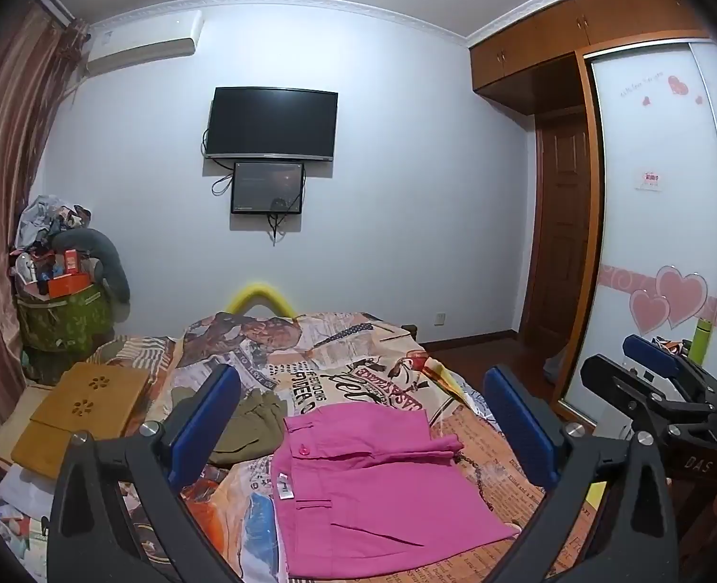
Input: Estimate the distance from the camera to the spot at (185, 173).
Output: 1.3 m
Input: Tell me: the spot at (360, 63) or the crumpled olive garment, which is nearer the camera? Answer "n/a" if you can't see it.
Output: the crumpled olive garment
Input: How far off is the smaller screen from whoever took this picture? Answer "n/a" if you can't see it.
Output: 1.4 m
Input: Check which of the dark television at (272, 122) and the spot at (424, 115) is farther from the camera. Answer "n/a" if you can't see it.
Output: the spot at (424, 115)
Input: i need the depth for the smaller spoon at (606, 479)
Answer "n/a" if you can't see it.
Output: n/a
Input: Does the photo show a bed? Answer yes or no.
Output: yes
